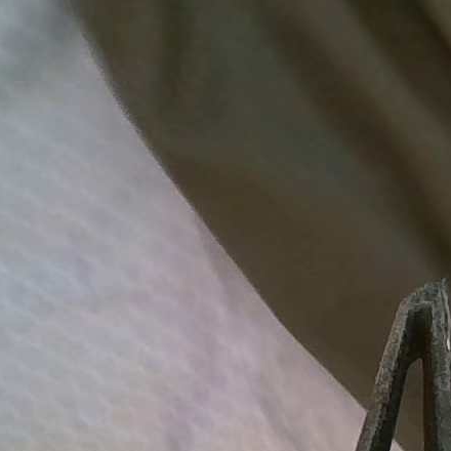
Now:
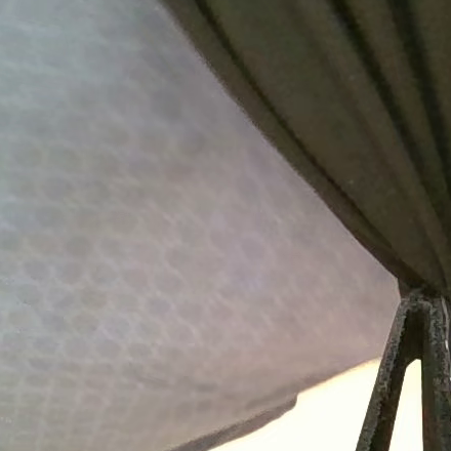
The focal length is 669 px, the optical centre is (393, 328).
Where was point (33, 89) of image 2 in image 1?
[34, 385]
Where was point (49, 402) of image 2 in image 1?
out of view
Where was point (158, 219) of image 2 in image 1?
out of view
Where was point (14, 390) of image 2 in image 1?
out of view
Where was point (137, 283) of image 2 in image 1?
out of view
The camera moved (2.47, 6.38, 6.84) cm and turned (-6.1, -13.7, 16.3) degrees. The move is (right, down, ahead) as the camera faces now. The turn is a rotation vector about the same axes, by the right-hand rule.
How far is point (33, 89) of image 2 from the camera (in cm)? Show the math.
Same point in image 1: (34, 385)
Lens distortion: small
Without the rotation = (34, 385) rotated by (6.1, 13.7, -16.3) degrees = (237, 380)
Shift in y = 380 − 89 = 291 px
Pixels from centre = 380 − 328 = 52 px
Depth = (focal length × move down − pixels from centre × move ahead) / shift = (669 × 6.38 − 52 × 6.84) / 291 = (4268.22 − 355.68) / 291 = 3912.54 / 291 = 13.4 cm
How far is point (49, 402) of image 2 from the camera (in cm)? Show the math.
Same point in image 1: out of view, so can't triangulate
Depth by eye ≈ 18.5 cm
